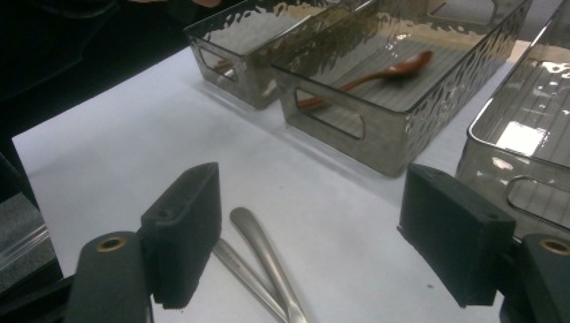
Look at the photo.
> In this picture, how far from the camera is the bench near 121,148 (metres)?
0.374 m
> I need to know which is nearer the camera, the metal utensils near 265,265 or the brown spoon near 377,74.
The metal utensils
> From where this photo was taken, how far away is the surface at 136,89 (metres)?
0.475 m
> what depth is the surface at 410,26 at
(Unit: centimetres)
41.9 cm
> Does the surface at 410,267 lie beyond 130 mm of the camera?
Yep
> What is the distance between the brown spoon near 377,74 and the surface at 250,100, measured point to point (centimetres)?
16.2 cm
